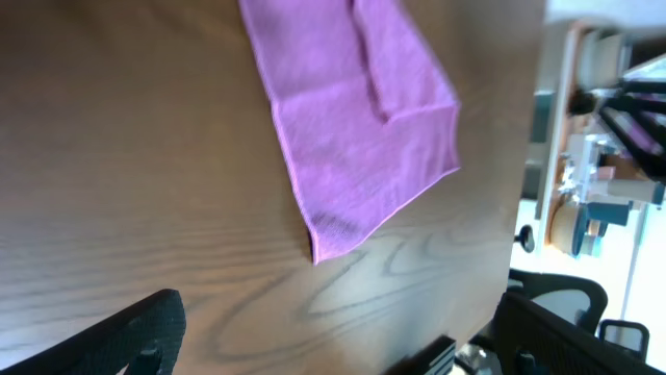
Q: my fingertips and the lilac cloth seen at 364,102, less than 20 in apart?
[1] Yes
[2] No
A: 1
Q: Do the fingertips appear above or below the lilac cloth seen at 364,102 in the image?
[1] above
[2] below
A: 2
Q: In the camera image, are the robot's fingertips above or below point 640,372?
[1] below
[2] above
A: 2
